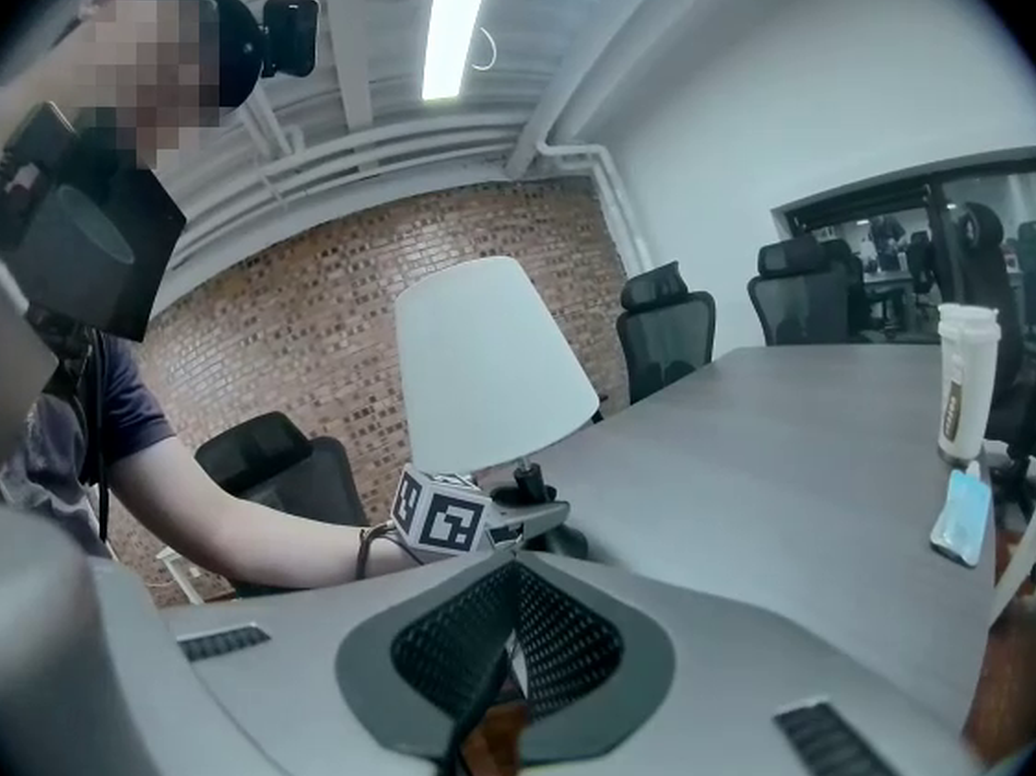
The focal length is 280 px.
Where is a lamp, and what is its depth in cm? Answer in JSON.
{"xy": [493, 382], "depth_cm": 21.0}
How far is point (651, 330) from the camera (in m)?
1.18
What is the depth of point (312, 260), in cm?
152.1
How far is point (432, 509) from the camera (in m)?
0.24
